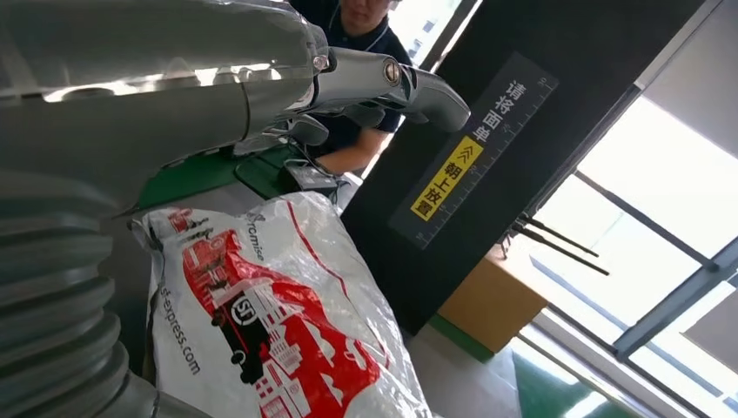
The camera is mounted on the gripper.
From the viewpoint of this photo, point (452, 138) is thirty-eight centimetres away.
